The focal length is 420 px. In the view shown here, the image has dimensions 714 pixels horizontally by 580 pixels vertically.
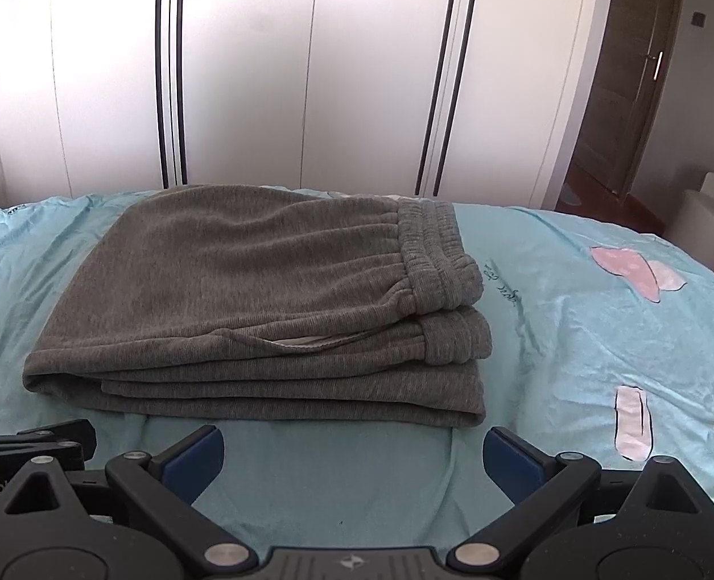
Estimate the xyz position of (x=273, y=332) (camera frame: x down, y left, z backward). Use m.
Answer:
(0.025, 0.050, -0.250)

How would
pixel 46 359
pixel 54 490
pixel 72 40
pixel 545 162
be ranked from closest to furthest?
pixel 54 490 → pixel 46 359 → pixel 72 40 → pixel 545 162

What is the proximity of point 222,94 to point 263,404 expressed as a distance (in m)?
1.074

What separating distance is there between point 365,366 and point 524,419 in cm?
12.7

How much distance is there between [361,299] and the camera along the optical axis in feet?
0.946

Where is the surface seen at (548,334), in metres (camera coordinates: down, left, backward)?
(0.036, -0.168, -0.344)

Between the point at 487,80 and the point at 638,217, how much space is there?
1528mm

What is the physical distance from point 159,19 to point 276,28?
33.0cm

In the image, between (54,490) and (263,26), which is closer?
(54,490)

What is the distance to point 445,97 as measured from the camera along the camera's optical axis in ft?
3.666

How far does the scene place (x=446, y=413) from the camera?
0.270 m

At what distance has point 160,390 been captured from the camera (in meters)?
0.250

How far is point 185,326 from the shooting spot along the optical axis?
0.269 m

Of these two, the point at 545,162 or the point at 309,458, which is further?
the point at 545,162

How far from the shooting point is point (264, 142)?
3.839ft

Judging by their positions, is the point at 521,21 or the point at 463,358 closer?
the point at 463,358

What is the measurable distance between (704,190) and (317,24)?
1.695m

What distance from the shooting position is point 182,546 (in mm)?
53

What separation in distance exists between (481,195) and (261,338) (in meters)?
1.206

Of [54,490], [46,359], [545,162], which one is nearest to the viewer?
[54,490]

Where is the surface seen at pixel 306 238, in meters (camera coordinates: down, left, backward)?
(-0.041, 0.040, -0.335)

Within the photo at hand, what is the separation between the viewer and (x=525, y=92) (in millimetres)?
1110

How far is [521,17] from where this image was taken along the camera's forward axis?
0.969 meters
